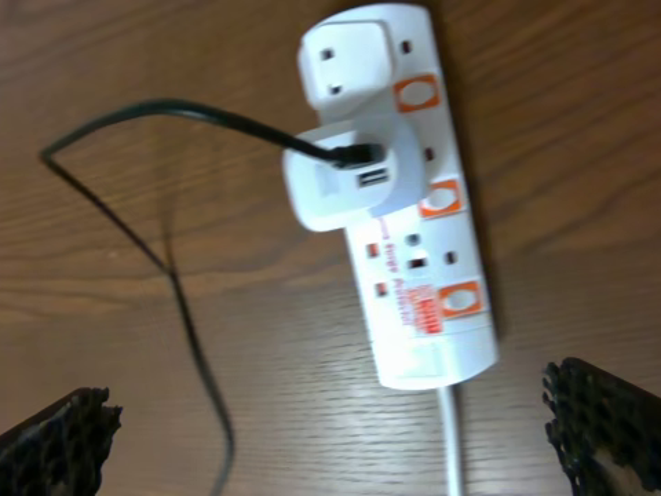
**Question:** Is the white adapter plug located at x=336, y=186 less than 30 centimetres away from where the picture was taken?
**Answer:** yes

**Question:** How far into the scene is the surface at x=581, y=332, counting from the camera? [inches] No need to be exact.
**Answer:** I'd say 10 inches.

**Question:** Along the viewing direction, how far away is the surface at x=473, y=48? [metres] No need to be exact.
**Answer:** About 0.23 metres from the camera.

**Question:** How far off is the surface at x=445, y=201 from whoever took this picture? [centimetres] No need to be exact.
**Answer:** 23 centimetres.

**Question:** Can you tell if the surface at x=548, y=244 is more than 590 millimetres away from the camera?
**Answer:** no

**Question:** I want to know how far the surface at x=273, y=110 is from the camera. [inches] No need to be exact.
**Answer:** Roughly 11 inches.

